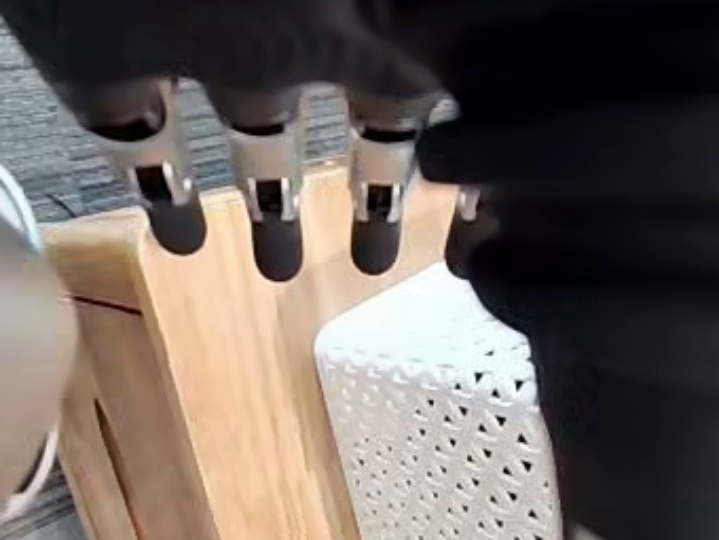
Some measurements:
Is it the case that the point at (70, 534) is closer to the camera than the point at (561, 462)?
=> No
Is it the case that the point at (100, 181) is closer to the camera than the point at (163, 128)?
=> No
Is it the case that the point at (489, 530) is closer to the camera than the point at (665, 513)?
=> No
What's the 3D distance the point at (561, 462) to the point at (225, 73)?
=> 7 centimetres or so.
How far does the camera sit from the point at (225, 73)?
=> Approximately 9 centimetres.
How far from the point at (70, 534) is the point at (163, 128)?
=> Estimated: 61 centimetres.
